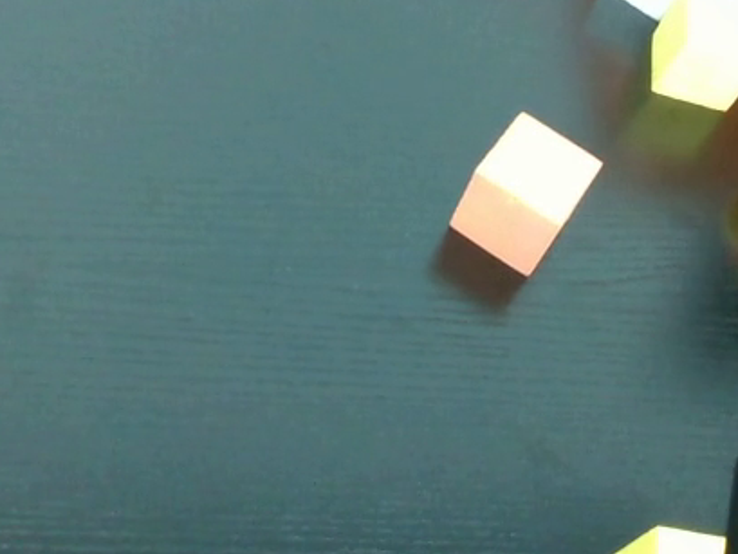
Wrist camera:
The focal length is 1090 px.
Give the depth of point <643, 201> relative to the camera. Tell me briefly. Its depth is about 45cm.
Need depth of point <648, 181> from the camera. Tell me briefly. Looks like 46cm.
What is the Euclidean distance between point <648, 181> and point <715, 415>? Tell me briefly. 11cm or so.
As seen in the photo, which lies farther from the camera: point <2, 480> or point <278, 116>? Tell me briefly. Point <278, 116> is the farther one.
What depth does the camera see point <715, 415> at? Tell me briefly. Estimated at 40cm.
Compared with point <269, 177>, is point <49, 428> closer to the camera? Yes.
